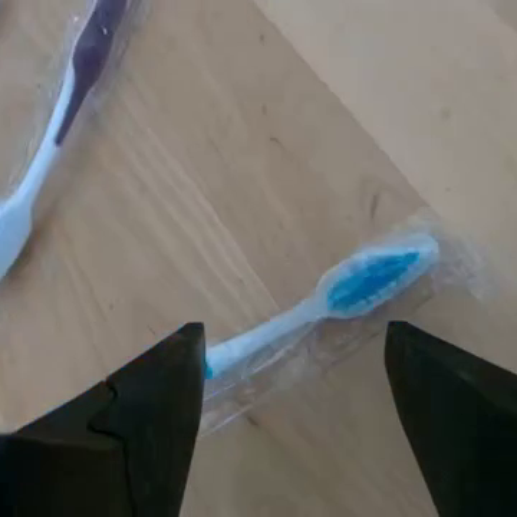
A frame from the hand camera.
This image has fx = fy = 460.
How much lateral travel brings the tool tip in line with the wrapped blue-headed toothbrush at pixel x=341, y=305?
0.5in to the right
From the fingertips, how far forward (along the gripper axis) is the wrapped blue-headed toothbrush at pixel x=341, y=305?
0.6in
